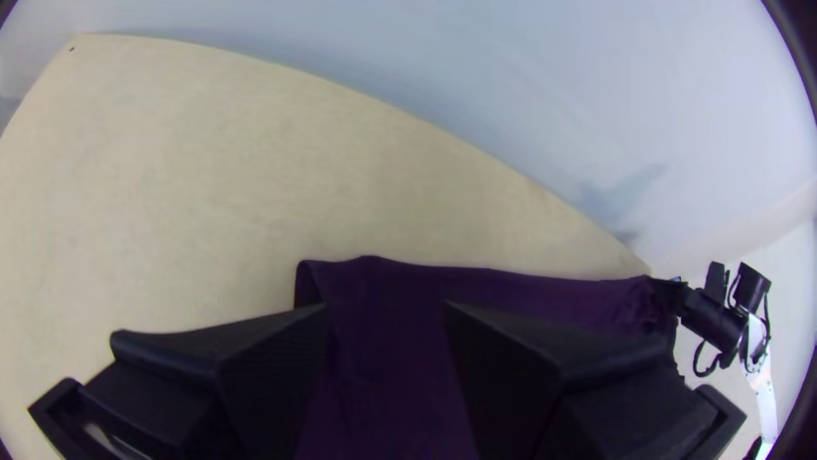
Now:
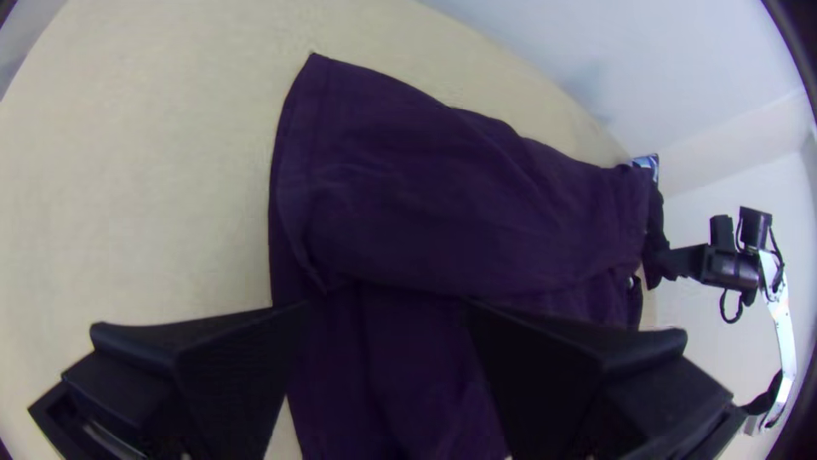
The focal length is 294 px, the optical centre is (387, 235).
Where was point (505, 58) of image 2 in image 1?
[549, 206]
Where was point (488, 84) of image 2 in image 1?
[527, 264]
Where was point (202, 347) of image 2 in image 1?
on the gripper
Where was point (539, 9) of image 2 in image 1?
[595, 140]
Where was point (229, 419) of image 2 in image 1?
on the gripper
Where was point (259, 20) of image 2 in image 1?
[245, 200]
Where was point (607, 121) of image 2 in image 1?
[634, 234]
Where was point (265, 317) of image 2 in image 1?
on the gripper
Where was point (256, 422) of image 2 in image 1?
on the gripper
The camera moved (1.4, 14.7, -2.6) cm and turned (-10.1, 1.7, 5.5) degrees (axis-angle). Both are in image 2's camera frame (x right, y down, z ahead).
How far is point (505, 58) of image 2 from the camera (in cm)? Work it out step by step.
Same point in image 1: (549, 206)
Lens distortion: too large to triangulate
Estimated depth ≈ 35.0 cm
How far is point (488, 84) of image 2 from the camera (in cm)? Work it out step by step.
Same point in image 1: (527, 264)
Lens distortion: too large to triangulate
Estimated depth ≈ 30.3 cm
